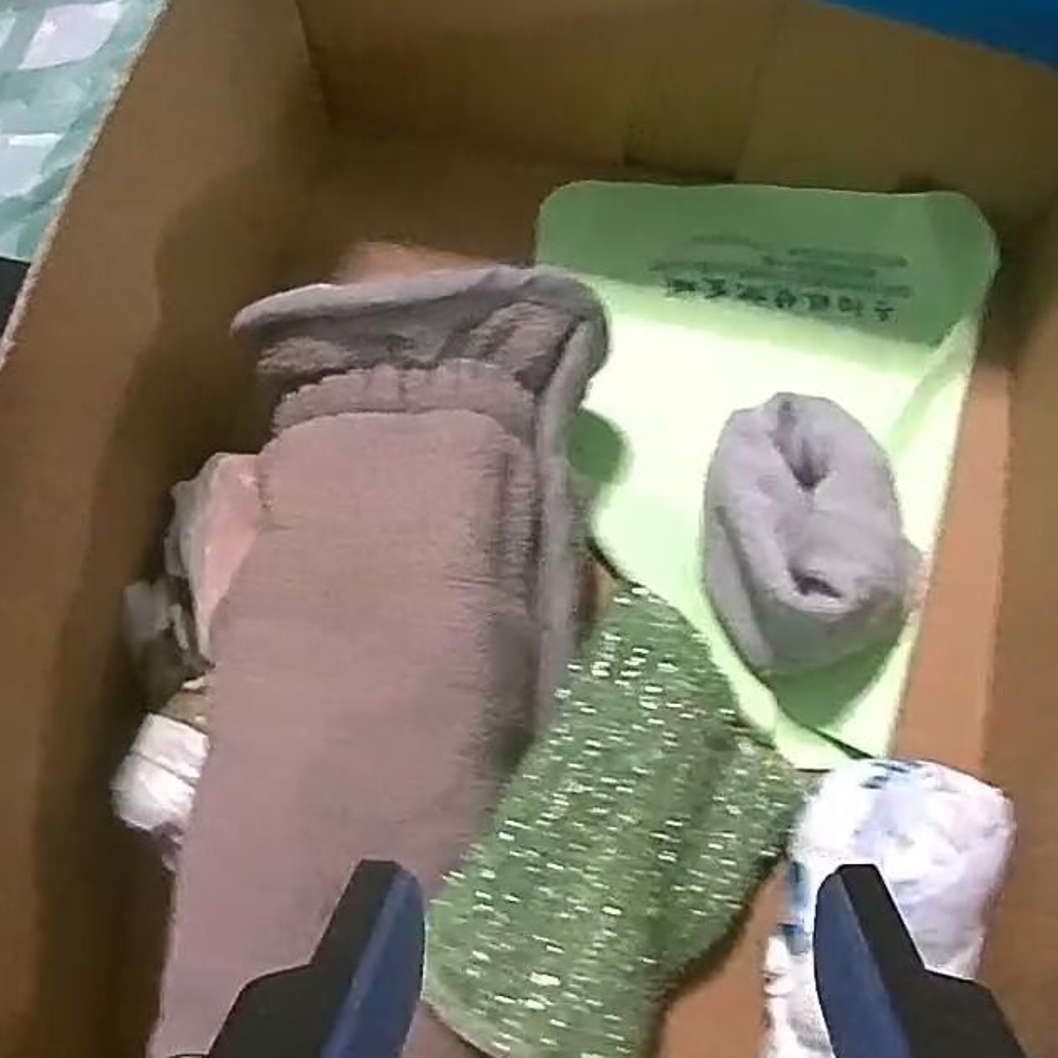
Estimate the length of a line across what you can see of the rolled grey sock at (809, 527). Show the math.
Actual size ~ 4.9 cm
Edges: (704, 561), (897, 500)
Size in the image = sqrt((897 - 704)**2 + (561 - 500)**2) = 202 px
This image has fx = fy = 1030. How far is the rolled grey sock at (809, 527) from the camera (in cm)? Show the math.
Depth = focal length * actual size / size in the image = 1030 * 4.9 / 202 = 25.0 cm
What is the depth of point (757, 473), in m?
0.241
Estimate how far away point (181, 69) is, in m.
0.187
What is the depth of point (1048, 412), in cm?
25.6
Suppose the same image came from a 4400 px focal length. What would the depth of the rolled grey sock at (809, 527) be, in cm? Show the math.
Depth = focal length * actual size / size in the image = 4400 * 4.9 / 202 = 106.7 cm
